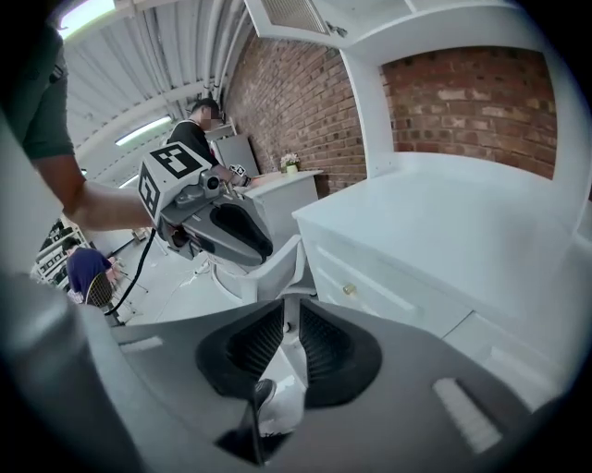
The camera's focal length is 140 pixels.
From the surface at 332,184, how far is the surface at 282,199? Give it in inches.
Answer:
about 18.7 in
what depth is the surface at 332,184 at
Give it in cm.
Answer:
about 119.1 cm
